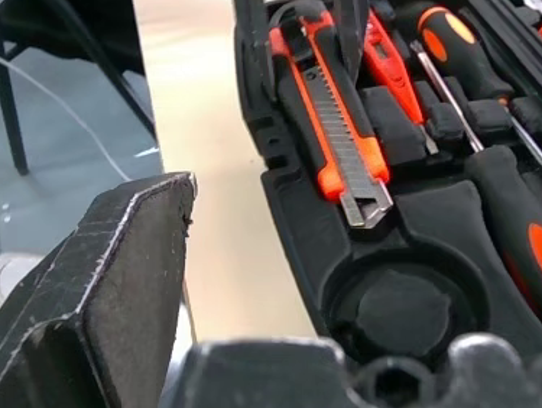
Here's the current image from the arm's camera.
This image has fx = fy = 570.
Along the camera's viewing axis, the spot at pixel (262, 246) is 24.9 centimetres out.
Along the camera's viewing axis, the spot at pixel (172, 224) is 9.4 centimetres out.
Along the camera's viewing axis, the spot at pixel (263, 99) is 26.6 centimetres out.
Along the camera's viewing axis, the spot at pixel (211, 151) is 29.1 centimetres out.
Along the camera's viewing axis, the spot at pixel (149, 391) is 7.7 centimetres out.
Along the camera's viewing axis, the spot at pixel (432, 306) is 19.8 centimetres out.
